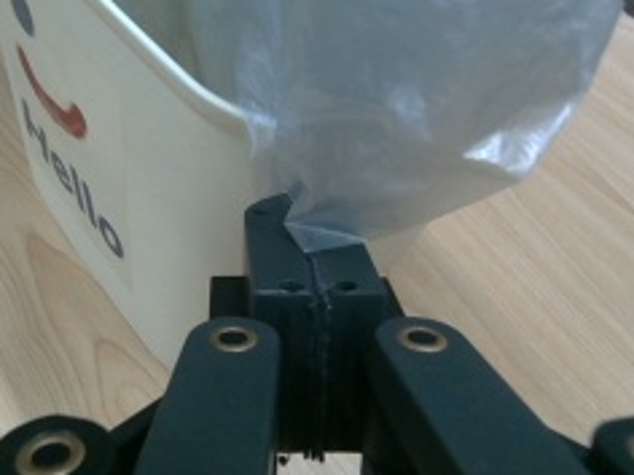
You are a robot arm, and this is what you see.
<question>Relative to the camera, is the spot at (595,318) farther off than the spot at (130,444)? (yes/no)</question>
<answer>Yes</answer>
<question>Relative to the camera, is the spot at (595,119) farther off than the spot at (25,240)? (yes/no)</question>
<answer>Yes</answer>
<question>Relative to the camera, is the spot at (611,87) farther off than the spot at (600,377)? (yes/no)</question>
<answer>Yes</answer>
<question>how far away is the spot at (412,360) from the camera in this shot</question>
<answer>~7.0 centimeters</answer>
